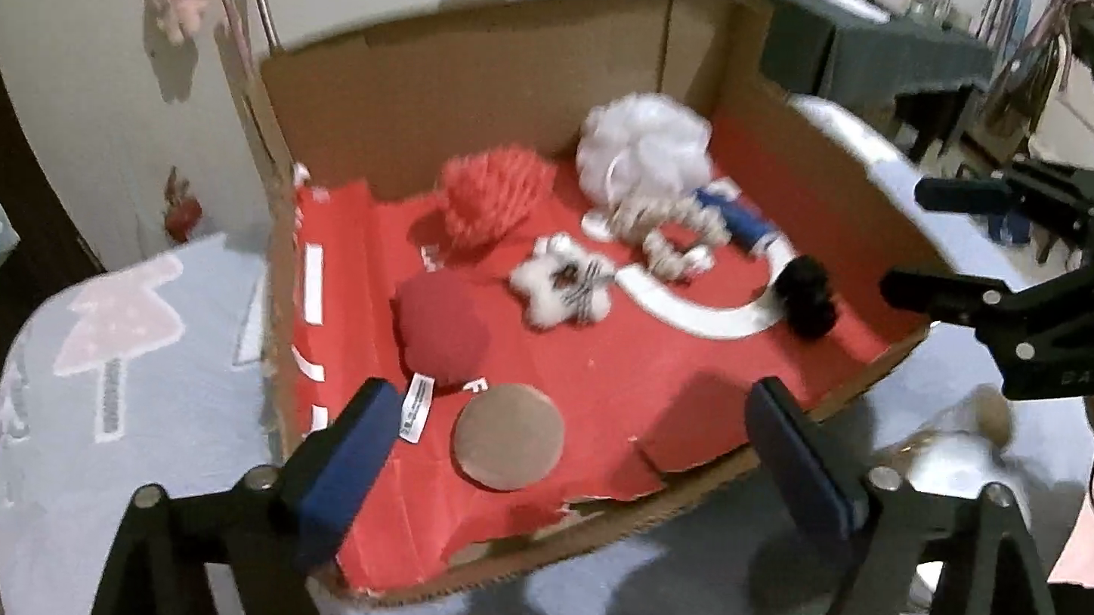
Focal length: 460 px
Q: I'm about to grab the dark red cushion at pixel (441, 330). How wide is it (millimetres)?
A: Maybe 45 mm.
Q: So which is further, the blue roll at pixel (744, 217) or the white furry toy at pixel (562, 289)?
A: The more distant is the blue roll.
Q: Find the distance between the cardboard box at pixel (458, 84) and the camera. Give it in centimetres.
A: The depth is 28.4 cm.
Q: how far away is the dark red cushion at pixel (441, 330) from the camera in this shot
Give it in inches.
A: 8.8 in.
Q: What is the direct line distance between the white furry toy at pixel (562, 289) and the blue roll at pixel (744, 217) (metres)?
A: Close to 0.142 m.
